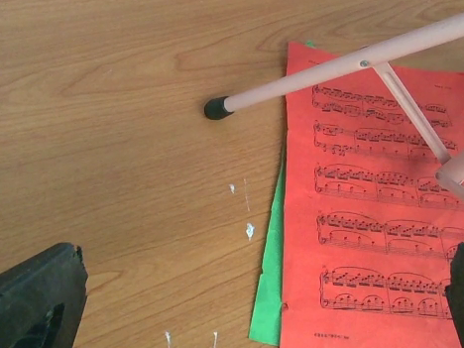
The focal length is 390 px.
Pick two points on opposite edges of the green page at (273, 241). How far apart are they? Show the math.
True size ≈ 15.1 cm
Edges: (263, 342), (282, 154)
Apparent size = √((282 - 263)² + (342 - 154)²) = 189 px
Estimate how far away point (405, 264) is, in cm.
31.9
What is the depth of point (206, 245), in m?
0.295
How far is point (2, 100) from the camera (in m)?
0.323
